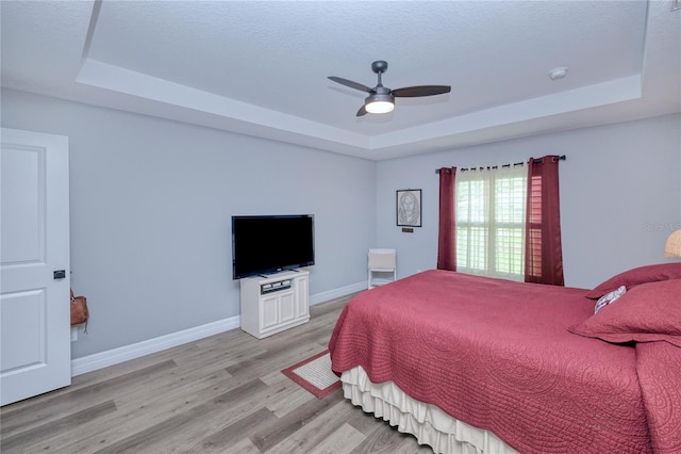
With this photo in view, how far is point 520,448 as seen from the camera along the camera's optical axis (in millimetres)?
1348

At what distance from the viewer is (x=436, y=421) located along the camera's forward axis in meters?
1.72

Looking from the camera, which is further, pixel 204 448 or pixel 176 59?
pixel 176 59

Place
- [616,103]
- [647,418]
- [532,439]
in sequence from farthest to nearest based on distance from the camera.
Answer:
1. [616,103]
2. [532,439]
3. [647,418]

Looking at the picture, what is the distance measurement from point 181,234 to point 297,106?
6.24 feet

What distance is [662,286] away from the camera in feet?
5.16

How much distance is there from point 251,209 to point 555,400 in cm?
341

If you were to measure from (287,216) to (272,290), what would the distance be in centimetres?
98

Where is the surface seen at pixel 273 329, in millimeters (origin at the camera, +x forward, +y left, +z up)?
(3512, 780, -1205)

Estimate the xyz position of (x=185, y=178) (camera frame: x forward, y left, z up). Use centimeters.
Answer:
(326, 169, 53)

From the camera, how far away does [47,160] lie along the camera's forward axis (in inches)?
92.6

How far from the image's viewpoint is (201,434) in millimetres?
1954

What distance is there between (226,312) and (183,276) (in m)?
0.69

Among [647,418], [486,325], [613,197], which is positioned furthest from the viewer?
[613,197]

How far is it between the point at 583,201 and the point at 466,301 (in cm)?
244

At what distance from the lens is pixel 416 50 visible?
2.21 m

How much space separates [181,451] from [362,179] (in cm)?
441

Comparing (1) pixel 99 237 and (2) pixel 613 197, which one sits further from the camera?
(2) pixel 613 197

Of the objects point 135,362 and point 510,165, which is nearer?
point 135,362

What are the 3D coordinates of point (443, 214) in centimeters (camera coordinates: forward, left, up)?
(460, -158, 19)

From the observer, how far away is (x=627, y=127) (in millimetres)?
3238

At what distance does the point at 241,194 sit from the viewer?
3715mm

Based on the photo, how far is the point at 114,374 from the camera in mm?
2662
